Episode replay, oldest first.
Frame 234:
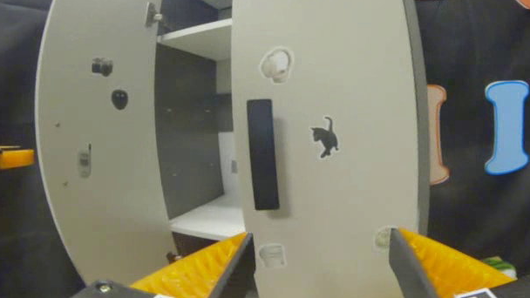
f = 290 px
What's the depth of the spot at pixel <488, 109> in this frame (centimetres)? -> Approx. 59.8 centimetres.
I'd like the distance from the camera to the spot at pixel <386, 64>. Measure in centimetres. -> Approx. 35.0 centimetres.
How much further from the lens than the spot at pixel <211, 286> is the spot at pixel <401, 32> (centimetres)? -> Approx. 24.0 centimetres.
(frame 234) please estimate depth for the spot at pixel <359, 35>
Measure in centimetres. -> Approx. 34.2 centimetres.
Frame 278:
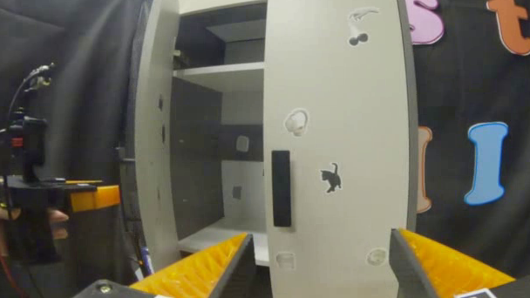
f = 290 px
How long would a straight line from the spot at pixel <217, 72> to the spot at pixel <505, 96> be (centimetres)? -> Approx. 88.5 centimetres.
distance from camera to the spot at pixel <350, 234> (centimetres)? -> Approx. 48.9 centimetres.
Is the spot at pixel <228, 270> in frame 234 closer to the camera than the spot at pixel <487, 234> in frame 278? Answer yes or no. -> Yes.
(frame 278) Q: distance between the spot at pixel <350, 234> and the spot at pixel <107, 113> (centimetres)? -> Approx. 82.8 centimetres.
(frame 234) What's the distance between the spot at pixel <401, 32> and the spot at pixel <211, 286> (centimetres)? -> Approx. 41.8 centimetres.
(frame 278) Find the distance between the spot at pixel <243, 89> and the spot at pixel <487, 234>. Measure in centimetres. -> Approx. 98.9 centimetres.
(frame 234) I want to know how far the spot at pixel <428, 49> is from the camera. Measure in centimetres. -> Approx. 62.4 centimetres.
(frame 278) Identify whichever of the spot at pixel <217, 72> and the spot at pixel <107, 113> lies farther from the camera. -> The spot at pixel <107, 113>.
